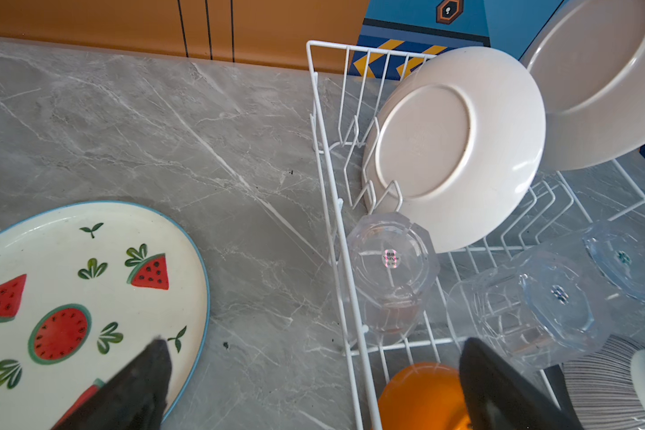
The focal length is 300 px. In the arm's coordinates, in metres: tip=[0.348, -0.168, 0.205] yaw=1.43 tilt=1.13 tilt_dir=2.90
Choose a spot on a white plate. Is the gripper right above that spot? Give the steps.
White plate: pixel (45, 248)
Where the gripper would land: (265, 404)
Gap right in the image ≈ -0.205 m
Gap up in the image ≈ 0.105 m
Image right, in the arm's axes = (cos(yaw), sin(yaw)) = (cos(1.43), sin(1.43)) = (0.140, 0.990)
Image up, in the arm's axes = (-sin(yaw), cos(yaw)) = (-0.990, 0.140)
Move = gap right × image right + gap up × image up = -0.205 × (0.140, 0.990) + 0.105 × (-0.990, 0.140) = (-0.133, -0.188) m
Target = tip + move = (0.348, -0.168) + (-0.133, -0.188) = (0.215, -0.356) m
Distance to move = √((-0.133)² + (-0.188)²) = 0.230 m
Lined up (within 0.02 m)? 0.230 ≥ 0.02, so no
